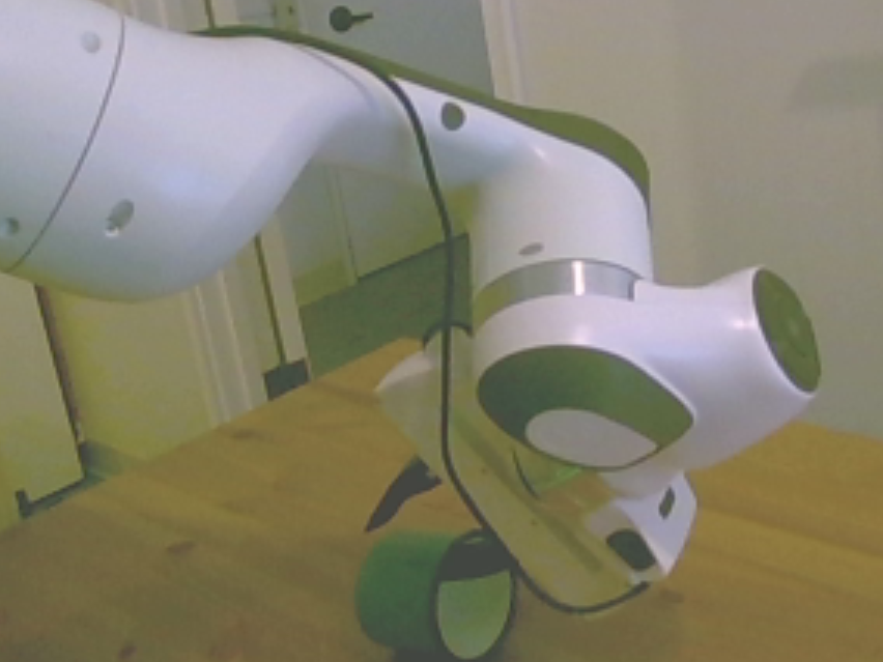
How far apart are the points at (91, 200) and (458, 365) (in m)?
0.303
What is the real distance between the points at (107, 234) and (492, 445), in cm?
33.3
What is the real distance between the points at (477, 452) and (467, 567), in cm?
10.7
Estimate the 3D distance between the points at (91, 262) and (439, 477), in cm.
35.6
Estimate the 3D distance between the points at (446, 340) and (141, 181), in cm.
29.9
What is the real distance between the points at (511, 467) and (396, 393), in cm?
8.1
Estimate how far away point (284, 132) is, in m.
0.494
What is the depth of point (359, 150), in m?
0.593
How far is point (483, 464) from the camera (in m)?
0.733
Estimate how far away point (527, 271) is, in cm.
59.2
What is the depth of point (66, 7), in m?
0.438
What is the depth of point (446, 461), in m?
0.743
